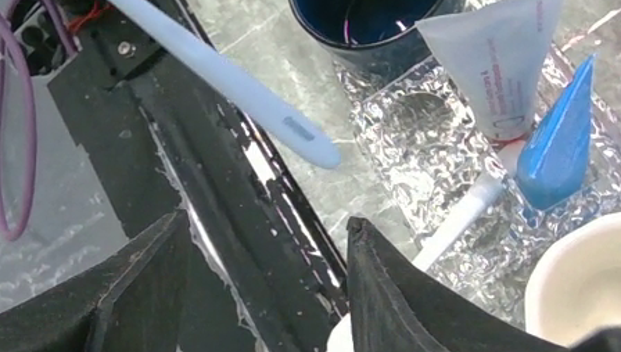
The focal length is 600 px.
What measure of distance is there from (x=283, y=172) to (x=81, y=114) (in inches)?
7.04

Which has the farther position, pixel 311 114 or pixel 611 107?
pixel 311 114

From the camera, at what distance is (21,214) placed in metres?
0.47

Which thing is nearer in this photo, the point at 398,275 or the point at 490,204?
the point at 398,275

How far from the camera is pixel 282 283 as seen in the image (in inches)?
15.17

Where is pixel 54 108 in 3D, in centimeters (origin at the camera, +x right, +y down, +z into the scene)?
(-20.5, -5.4, 47.2)

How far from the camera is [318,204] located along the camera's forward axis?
0.39 m

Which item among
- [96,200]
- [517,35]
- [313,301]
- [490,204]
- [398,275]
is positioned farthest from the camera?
[96,200]

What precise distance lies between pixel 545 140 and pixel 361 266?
11.6cm

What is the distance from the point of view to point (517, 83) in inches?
9.94

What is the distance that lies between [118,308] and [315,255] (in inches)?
11.71

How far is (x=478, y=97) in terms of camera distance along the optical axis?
26.3 cm

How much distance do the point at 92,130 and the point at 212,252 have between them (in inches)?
5.64

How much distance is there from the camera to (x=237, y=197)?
406 millimetres

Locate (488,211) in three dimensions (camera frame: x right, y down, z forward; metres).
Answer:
(0.086, 0.017, 0.296)

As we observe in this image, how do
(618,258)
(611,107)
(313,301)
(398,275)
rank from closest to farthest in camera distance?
1. (398,275)
2. (618,258)
3. (611,107)
4. (313,301)

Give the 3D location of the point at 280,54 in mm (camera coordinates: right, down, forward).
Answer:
(-21, -84, 414)

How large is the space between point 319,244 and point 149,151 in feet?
0.48

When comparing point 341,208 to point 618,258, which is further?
point 341,208

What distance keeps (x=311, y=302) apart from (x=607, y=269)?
0.591ft

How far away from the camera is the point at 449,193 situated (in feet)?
0.93

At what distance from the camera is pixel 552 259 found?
229 mm

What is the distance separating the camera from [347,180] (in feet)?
1.26
